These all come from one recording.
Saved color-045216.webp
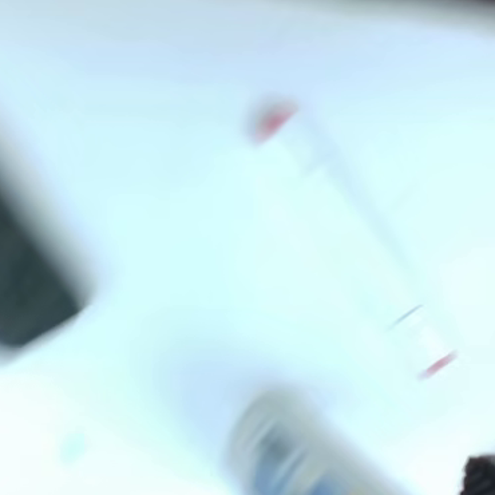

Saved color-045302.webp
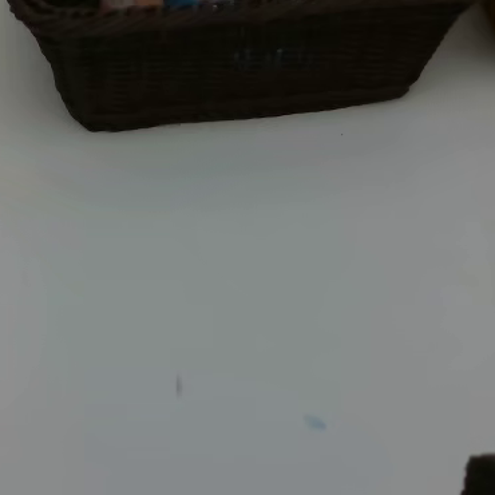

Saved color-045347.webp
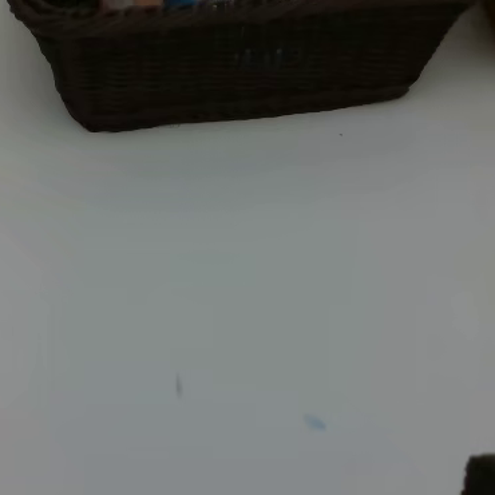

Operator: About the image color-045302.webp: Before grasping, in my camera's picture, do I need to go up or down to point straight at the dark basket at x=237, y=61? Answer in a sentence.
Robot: Pointing the TCP at the dark basket at x=237, y=61 means moving it in the image up.
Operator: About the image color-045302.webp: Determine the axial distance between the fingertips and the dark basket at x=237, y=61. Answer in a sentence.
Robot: Moving straight along its axis, the tool tip reaches the level of the dark basket at x=237, y=61 after 37.6cm.
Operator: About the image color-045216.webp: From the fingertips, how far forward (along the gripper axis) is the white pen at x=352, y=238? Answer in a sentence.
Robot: The remaining forward travel before the fingers are even with the white pen at x=352, y=238 is 24.7cm.
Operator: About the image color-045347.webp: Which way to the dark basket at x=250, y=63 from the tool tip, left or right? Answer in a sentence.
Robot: To grasp the dark basket at x=250, y=63, the jaws have to slide right.
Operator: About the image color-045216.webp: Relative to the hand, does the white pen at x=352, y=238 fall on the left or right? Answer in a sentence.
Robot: Compared with the jaws, the white pen at x=352, y=238 is off to the right.
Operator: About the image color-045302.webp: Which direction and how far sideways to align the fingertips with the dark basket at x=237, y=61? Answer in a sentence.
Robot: The left-right offset of the dark basket at x=237, y=61 with respect to the end effector is 3.3cm to the right.
